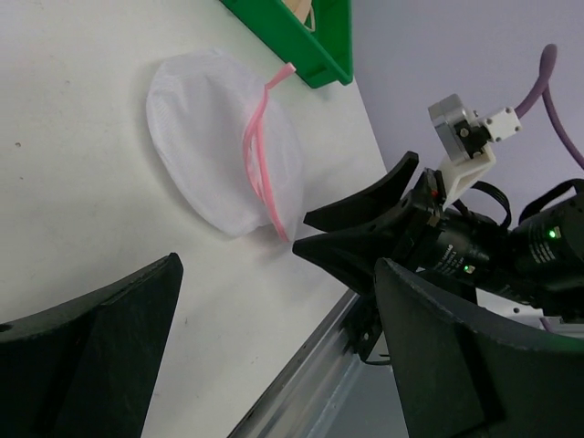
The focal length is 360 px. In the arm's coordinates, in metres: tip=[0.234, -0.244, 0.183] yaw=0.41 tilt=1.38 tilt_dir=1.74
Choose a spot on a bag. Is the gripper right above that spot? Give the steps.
Bag: pixel (225, 140)
Going straight down, the gripper lands at: (94, 300)
Offset right in the image ≈ 0.076 m
Offset up in the image ≈ 0.161 m
Image right, in the arm's axes = (cos(yaw), sin(yaw)) = (cos(0.41), sin(0.41)) = (0.917, 0.399)
Image up, in the arm's axes = (-sin(yaw), cos(yaw)) = (-0.399, 0.917)
Move = offset right * image right + offset up * image up = 0.076 * (0.917, 0.399) + 0.161 * (-0.399, 0.917) = (0.005, 0.178) m
Target = tip + move = (0.234, -0.244) + (0.005, 0.178) = (0.239, -0.066) m
Distance to move = sqrt(0.005^2 + 0.178^2) = 0.178 m
Lined up (within 0.02 m)? 0.178 >= 0.02, so no
